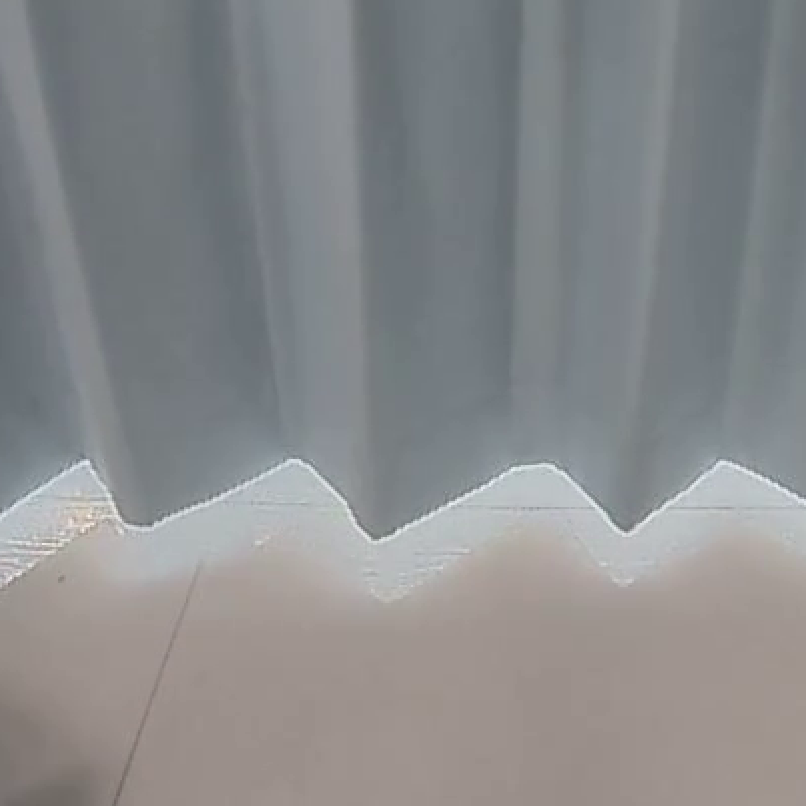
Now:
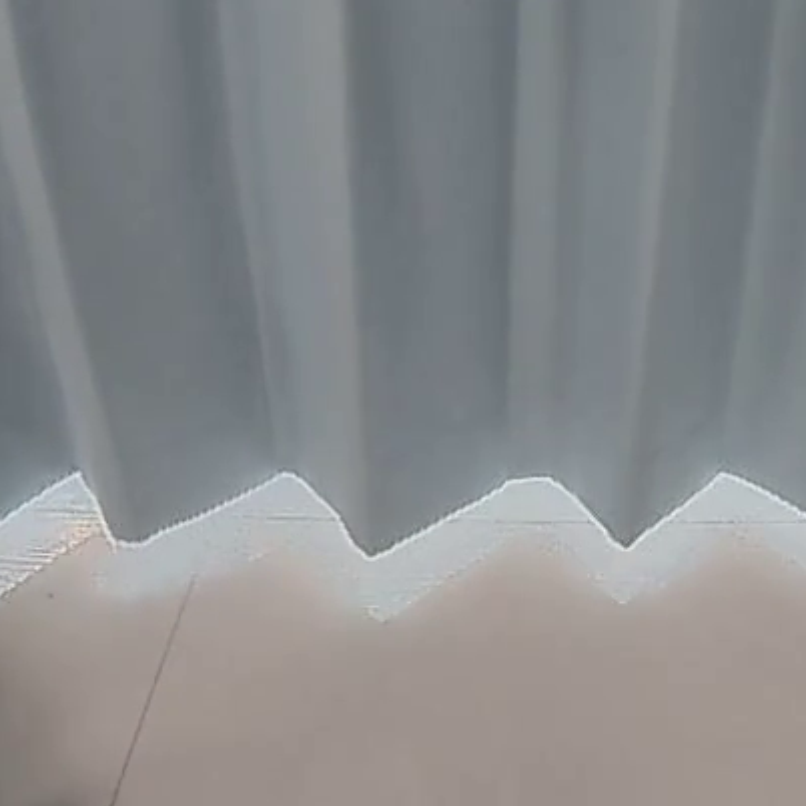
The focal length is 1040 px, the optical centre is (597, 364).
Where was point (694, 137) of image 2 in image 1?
[693, 128]
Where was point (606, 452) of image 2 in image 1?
[607, 438]
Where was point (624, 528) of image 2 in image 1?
[624, 513]
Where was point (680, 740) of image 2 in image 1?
[680, 720]
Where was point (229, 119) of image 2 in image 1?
[239, 111]
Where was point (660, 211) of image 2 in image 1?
[660, 200]
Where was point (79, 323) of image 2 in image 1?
[91, 311]
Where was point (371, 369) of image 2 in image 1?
[378, 356]
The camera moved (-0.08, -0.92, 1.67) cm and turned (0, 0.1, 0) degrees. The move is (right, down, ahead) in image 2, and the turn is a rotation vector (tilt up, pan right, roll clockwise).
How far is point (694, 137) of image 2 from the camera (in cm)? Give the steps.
In image 1: (693, 128)
Lens distortion: small
Without the rotation = (693, 128) rotated by (0, -0.1, 0) degrees = (691, 128)
Parallax in y = 128 - 137 = -9 px, too small to triangulate
Estimated depth ≈ 66.9 cm
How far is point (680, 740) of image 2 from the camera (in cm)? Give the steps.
In image 1: (680, 720)
Lens distortion: too large to triangulate
Estimated depth ≈ 71.0 cm
